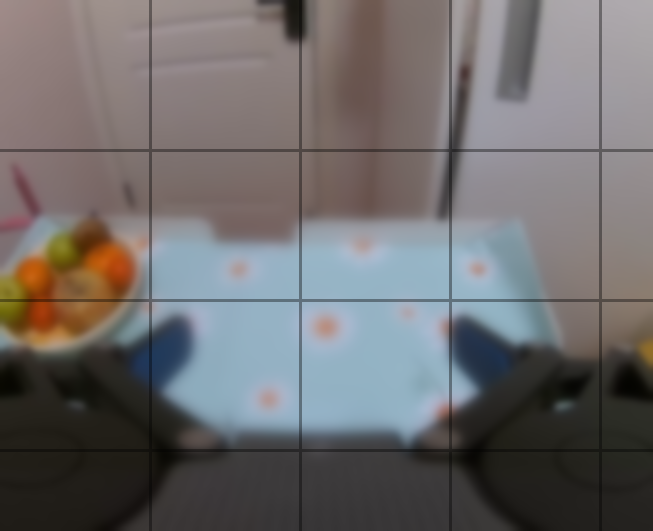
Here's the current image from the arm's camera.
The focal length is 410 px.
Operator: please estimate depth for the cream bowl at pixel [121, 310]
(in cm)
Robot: The cream bowl at pixel [121, 310] appears at a camera distance of 39.0 cm.
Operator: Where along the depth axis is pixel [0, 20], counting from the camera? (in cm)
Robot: From where the picture was taken, pixel [0, 20] is about 68.0 cm away.
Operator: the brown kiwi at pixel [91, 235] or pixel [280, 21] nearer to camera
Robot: Of the brown kiwi at pixel [91, 235] and pixel [280, 21], the camera is closer to the brown kiwi at pixel [91, 235].
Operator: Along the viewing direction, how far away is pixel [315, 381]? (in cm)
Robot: The depth of pixel [315, 381] is 37.6 cm.
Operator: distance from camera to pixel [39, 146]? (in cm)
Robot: In this image, the depth of pixel [39, 146] is roughly 99.4 cm.
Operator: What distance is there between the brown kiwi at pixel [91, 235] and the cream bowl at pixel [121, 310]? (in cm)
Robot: The brown kiwi at pixel [91, 235] and the cream bowl at pixel [121, 310] are 10.8 cm apart.
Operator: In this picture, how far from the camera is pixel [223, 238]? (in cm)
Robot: The picture puts pixel [223, 238] at a depth of 165.8 cm.
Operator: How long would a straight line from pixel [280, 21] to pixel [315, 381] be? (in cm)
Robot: The straight-line distance between pixel [280, 21] and pixel [315, 381] is 109.1 cm.
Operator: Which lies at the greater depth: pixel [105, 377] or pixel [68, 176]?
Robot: Comparing pixel [105, 377] with pixel [68, 176], the object at greater depth is pixel [68, 176].
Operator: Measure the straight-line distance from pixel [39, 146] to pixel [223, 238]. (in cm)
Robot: The 3D distance between pixel [39, 146] and pixel [223, 238] comes to 83.7 cm.
